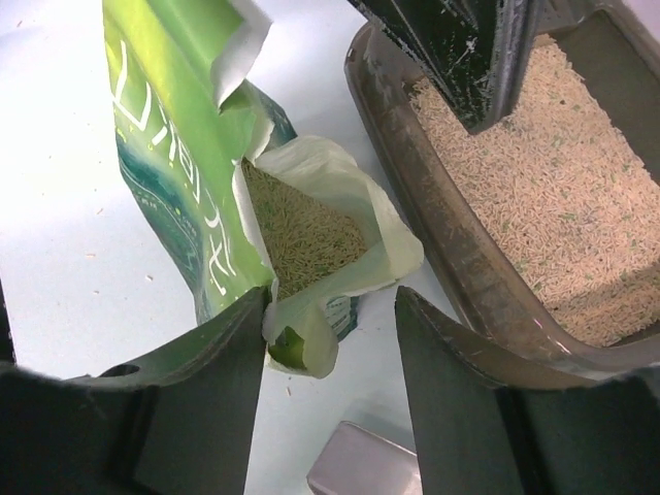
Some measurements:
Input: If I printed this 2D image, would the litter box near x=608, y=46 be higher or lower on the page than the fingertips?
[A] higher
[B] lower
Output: A
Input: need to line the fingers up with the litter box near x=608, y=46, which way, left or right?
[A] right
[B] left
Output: A
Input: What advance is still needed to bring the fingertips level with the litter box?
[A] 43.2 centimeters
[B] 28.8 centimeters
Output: B
